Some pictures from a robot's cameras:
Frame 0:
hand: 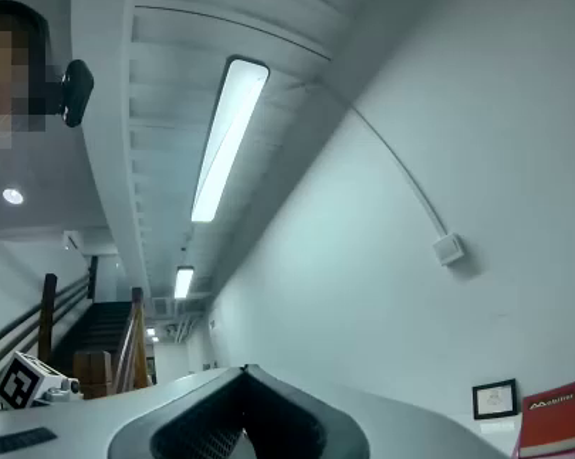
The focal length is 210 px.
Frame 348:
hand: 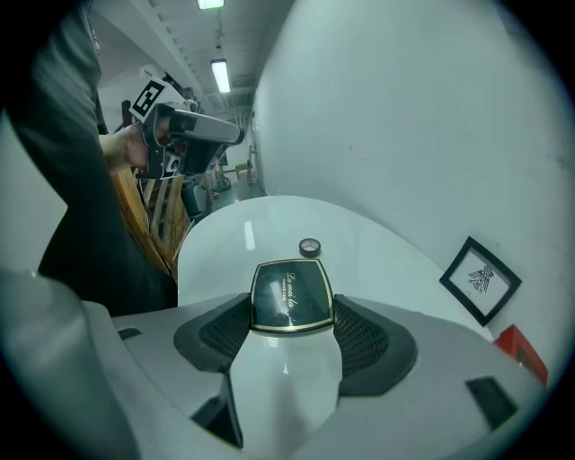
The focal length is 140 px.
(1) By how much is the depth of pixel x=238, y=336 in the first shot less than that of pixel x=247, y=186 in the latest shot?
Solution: 1.30 m
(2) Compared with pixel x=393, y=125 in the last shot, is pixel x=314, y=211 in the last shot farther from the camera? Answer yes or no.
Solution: yes
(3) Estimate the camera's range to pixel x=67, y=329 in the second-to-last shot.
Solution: 2.09 m
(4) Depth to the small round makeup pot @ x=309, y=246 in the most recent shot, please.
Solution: 0.29 m
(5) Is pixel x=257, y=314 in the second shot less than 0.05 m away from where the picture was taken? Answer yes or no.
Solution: no
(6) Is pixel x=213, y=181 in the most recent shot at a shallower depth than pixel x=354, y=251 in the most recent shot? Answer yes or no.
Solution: no
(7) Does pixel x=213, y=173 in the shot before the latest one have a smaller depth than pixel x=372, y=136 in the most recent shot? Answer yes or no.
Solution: no
